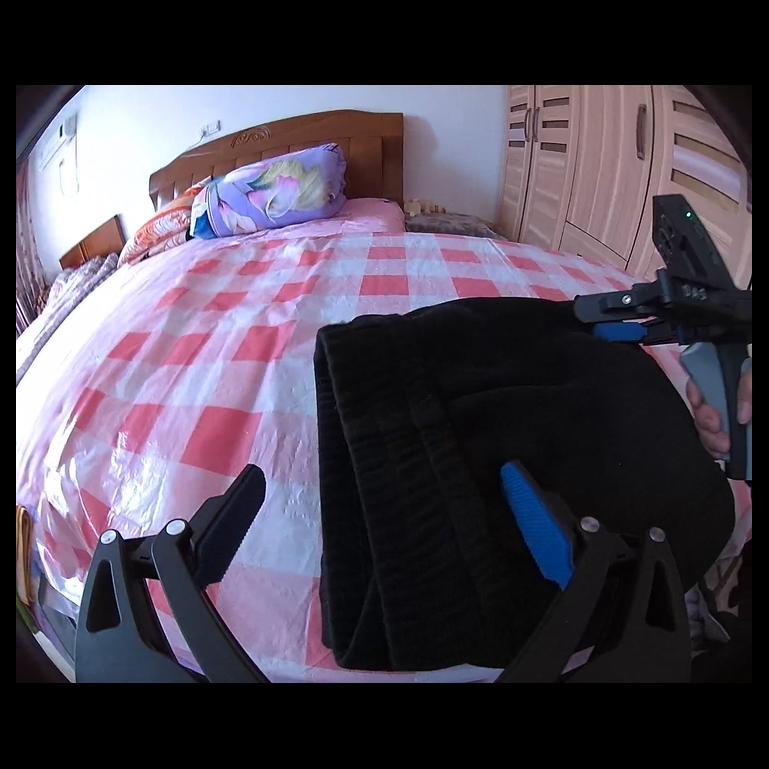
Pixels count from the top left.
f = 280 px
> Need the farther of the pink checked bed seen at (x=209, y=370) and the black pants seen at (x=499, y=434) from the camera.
pink checked bed
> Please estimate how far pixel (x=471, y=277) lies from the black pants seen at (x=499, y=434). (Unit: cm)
28.9
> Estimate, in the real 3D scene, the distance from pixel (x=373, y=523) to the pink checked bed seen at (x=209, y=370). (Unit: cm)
22.7
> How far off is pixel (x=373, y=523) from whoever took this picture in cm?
9.6
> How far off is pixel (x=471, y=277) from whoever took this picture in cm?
34.5
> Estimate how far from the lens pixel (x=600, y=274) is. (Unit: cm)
40.9
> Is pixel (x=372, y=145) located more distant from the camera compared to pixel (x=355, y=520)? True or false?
true
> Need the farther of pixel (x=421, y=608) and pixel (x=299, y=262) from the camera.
pixel (x=299, y=262)
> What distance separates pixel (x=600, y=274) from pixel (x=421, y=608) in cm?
62.0
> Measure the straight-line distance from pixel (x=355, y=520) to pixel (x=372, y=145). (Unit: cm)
170.0
